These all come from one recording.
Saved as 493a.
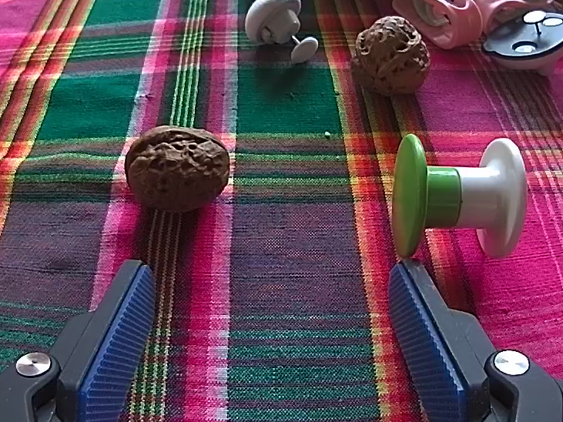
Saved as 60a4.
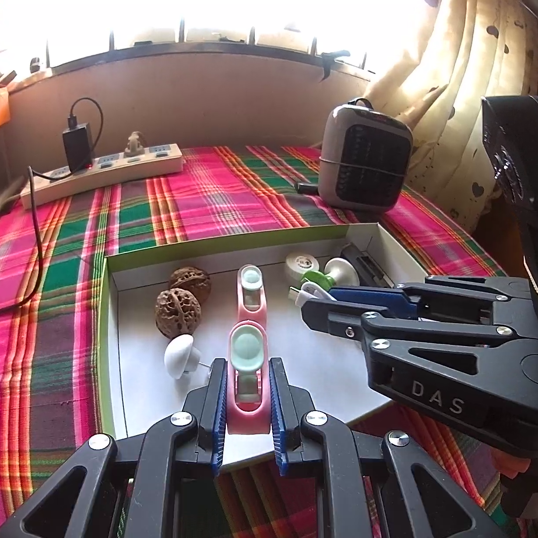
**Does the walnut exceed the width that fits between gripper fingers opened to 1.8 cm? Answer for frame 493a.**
yes

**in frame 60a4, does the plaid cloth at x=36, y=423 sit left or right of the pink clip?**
left

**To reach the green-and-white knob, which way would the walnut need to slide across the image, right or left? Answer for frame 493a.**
right

